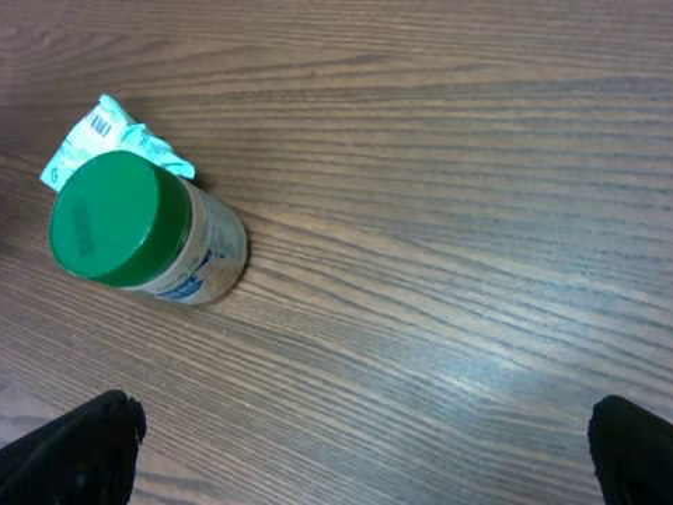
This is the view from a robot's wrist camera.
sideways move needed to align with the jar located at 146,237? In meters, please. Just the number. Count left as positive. 0.107
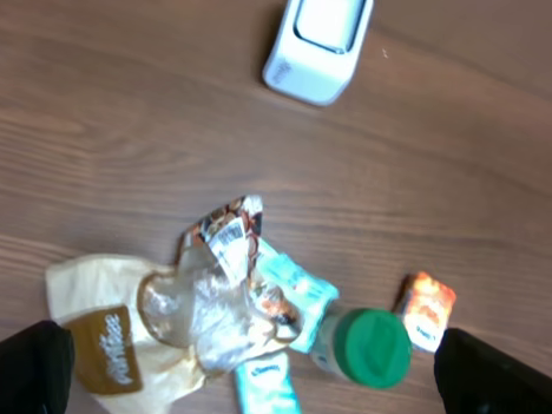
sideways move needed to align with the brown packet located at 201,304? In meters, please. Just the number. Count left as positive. 0.042
